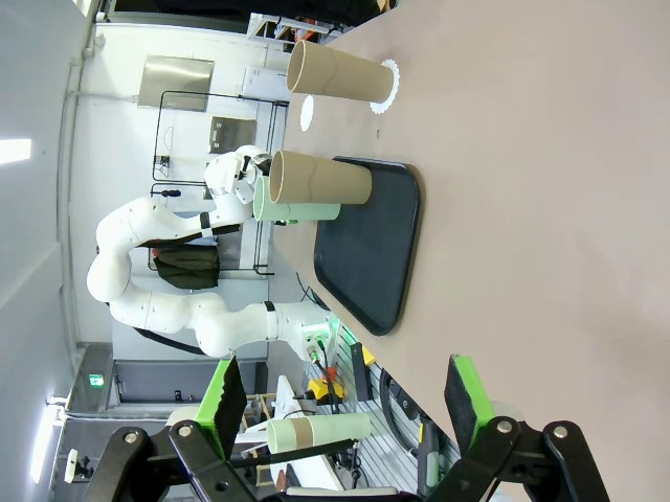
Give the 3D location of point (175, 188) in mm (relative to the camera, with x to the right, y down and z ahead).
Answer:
(-1810, -841, 3942)

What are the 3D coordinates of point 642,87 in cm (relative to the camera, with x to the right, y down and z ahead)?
(24.8, -14.4, 21.0)

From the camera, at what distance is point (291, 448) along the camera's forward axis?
0.789 meters

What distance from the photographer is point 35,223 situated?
8.871ft

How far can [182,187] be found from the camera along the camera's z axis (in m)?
3.980

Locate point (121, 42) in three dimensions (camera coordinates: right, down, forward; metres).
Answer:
(-2.392, -2.467, 3.225)

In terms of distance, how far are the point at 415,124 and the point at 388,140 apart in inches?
2.84

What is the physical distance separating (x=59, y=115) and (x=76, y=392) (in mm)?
3044

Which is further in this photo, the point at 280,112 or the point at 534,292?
the point at 280,112

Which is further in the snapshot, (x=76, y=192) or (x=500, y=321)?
(x=76, y=192)

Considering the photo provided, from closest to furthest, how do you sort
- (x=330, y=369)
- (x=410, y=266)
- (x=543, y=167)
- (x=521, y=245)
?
(x=543, y=167) → (x=521, y=245) → (x=410, y=266) → (x=330, y=369)

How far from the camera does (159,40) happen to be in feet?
11.116

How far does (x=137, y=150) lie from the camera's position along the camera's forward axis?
367.3 centimetres

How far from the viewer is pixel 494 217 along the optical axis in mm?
380

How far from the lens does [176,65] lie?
3552 mm

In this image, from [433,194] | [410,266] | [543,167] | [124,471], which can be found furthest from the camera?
[410,266]

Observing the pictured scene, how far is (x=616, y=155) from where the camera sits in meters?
0.244

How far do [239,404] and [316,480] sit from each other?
111.2 cm

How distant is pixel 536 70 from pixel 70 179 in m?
4.540

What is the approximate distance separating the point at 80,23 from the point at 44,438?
4184 mm

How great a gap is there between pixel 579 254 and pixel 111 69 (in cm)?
457.1

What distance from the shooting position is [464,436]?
115 millimetres

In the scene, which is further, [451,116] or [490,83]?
[451,116]
